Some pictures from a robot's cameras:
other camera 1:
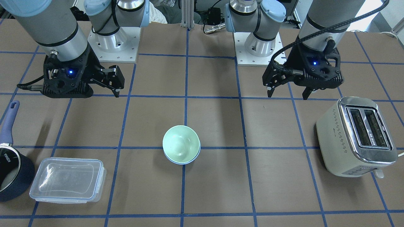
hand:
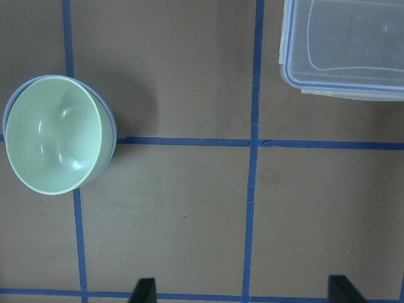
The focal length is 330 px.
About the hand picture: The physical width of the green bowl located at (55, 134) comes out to 133 mm.
